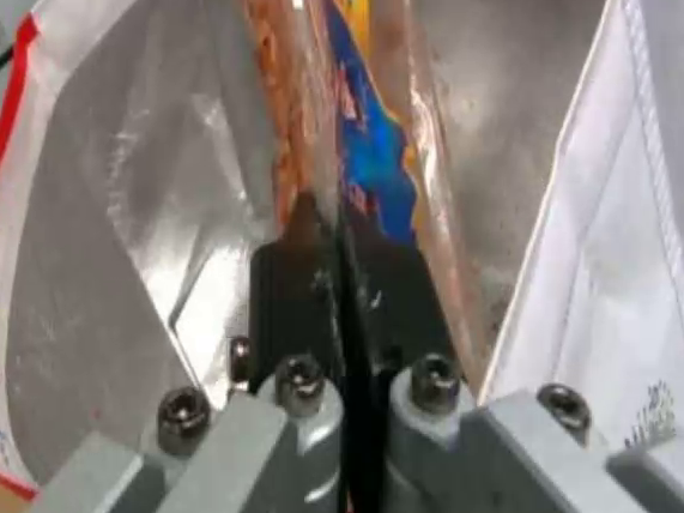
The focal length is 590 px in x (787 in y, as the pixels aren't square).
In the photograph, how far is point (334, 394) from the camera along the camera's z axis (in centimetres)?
9.9

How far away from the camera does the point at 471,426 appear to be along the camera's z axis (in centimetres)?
9.0

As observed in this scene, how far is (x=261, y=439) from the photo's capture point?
83 mm

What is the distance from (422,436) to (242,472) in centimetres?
3.1

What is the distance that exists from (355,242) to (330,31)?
0.138 ft

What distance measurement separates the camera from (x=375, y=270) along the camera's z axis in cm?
12.3

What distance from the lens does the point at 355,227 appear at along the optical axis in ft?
0.432

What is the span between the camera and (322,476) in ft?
0.315

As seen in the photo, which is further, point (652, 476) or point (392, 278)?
point (392, 278)

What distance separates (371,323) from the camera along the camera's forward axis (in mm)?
112

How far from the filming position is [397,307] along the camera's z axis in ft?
0.381

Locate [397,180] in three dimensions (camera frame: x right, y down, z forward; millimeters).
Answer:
(14, -15, 160)

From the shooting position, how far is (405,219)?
6.27 inches

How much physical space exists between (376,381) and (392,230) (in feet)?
0.177

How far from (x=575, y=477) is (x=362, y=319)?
4.5 centimetres

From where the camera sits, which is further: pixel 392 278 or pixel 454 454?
pixel 392 278

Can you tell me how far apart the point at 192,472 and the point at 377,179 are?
9.0 centimetres

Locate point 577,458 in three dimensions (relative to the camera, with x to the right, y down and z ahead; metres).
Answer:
(0.031, 0.020, 0.081)

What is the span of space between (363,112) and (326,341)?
0.202 ft

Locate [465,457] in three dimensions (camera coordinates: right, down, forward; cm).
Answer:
(1.8, 2.3, 9.2)
